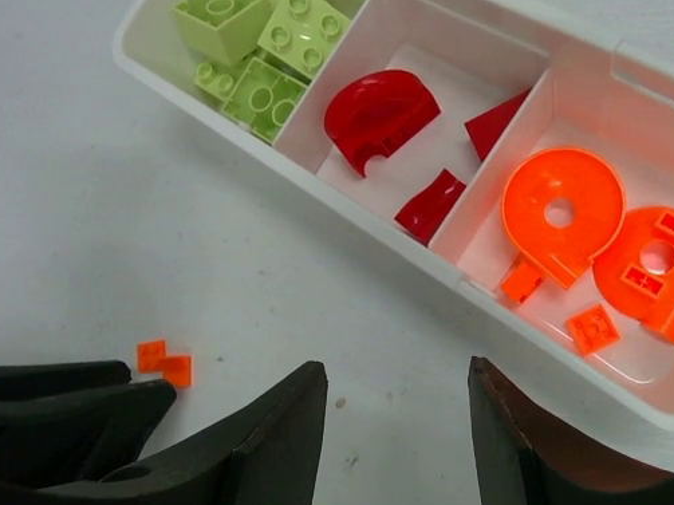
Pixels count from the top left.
How far forward along the tool axis does the orange square lego at (152, 351) sit relative to the gripper's fingertips?

3.1 inches.

How far forward along the tool axis does the small orange lego at (592, 331) sit relative to the gripper's fingertips?

1.9 inches.

How far forward along the tool axis does the green block at (223, 18) sit relative to the gripper's fingertips?

6.8 inches.

Which side of the fingers is the orange square lego at (152, 351) on, and how far over?

Left: 5.3 inches.

